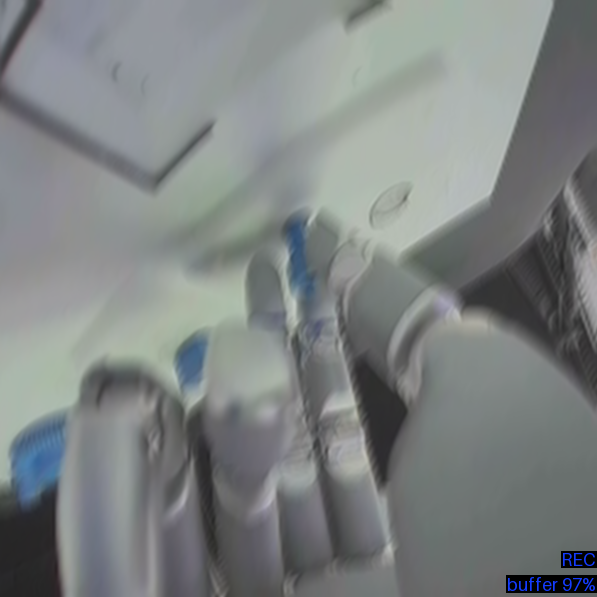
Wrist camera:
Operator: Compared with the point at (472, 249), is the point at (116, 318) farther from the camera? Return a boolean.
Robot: False
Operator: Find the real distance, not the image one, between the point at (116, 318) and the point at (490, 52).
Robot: 16.7 centimeters.
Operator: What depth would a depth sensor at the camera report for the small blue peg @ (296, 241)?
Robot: 13.3 centimeters.
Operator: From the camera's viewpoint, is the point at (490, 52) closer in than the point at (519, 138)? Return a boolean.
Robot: True
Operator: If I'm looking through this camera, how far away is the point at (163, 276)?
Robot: 13.0 centimeters.
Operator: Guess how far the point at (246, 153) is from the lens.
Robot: 10.1 centimeters.
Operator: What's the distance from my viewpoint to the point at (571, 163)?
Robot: 24.5 centimeters.
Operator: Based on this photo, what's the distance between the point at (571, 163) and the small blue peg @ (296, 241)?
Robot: 29.9 centimeters.
